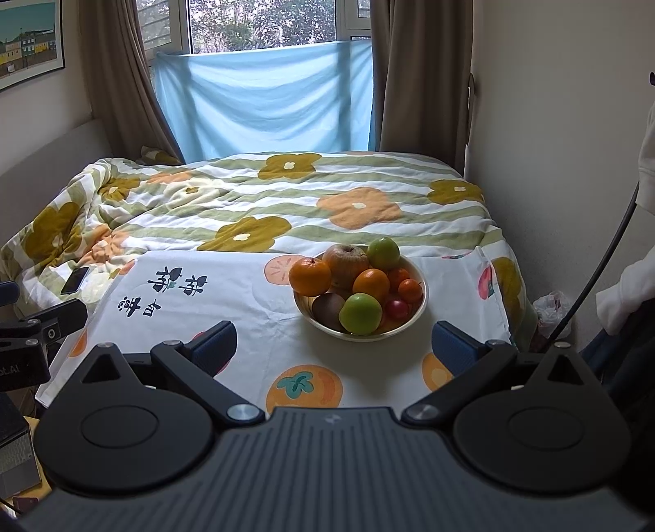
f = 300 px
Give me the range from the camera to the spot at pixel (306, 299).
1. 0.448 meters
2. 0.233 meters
1. 0.448 meters
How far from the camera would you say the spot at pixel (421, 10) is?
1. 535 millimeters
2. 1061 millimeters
2. 1061 millimeters
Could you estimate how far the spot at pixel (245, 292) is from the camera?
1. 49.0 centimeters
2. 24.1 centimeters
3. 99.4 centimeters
1. 49.0 centimeters
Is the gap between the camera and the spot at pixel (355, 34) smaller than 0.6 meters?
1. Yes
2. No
2. No
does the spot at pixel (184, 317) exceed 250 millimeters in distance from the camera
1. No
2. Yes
2. Yes
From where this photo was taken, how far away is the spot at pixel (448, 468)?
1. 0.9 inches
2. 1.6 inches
2. 1.6 inches
